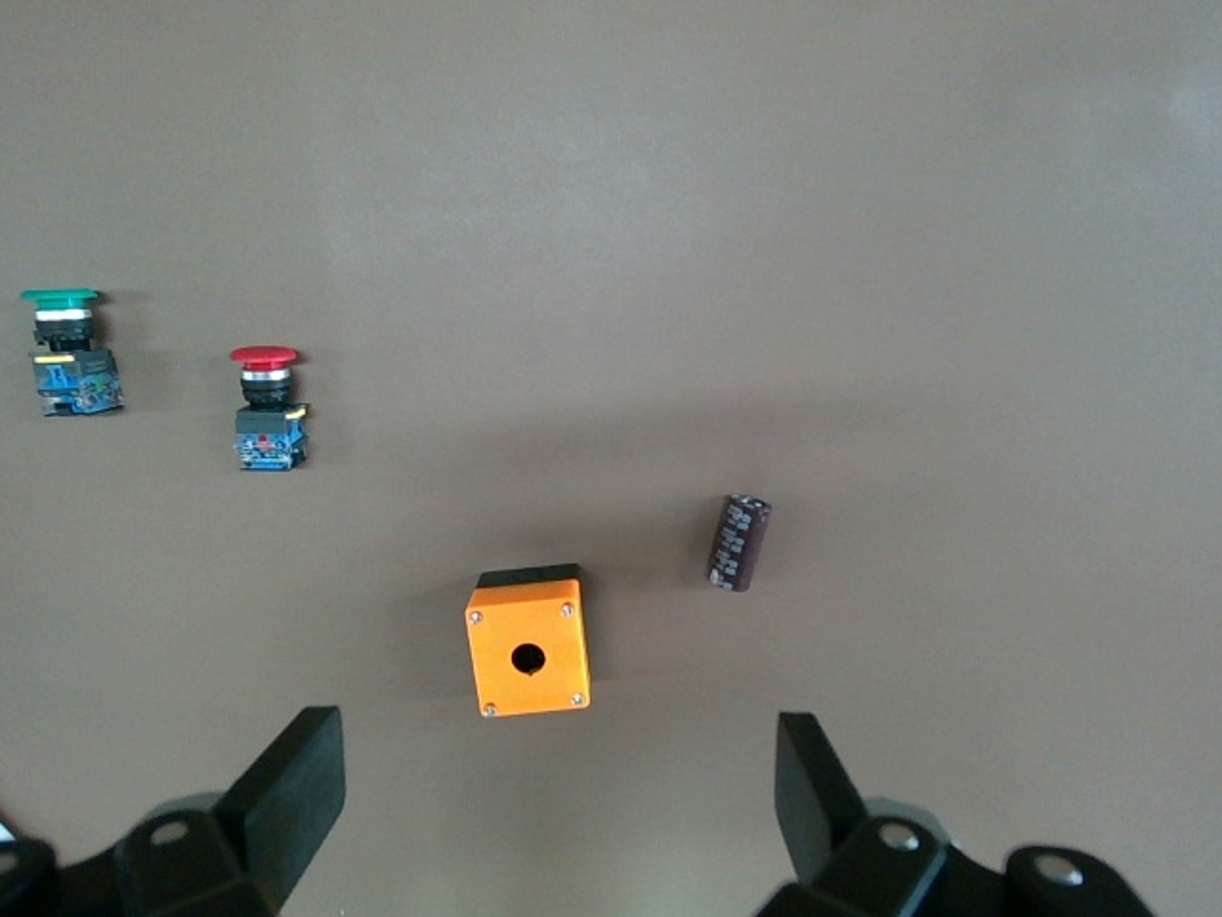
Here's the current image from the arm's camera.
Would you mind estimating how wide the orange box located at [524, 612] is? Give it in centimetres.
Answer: 7.2 centimetres.
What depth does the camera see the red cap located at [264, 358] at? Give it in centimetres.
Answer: 45.6 centimetres.
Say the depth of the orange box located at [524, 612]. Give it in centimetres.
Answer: 46.9 centimetres.
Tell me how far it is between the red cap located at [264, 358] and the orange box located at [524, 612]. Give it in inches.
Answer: 8.9 inches.
